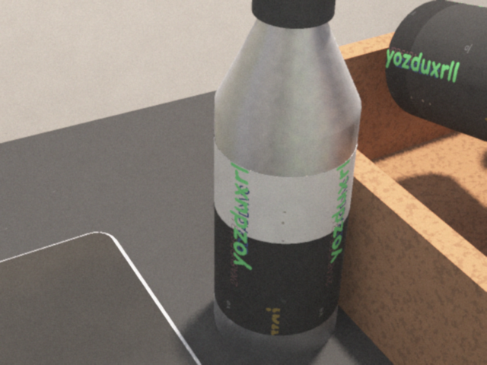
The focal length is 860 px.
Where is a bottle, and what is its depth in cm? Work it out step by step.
Position in the image: (283, 181)
Edges: (214, 178), (352, 180)
Apparent size = sqrt((352 - 214)^2 + (180 - 178)^2) = 138 px
Actual size: about 5.5 cm
Depth = focal length * actual size / apparent size = 860 * 5.5 / 138 = 34.3 cm
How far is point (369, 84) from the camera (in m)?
0.47
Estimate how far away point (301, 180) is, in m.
0.32
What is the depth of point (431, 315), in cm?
34.2
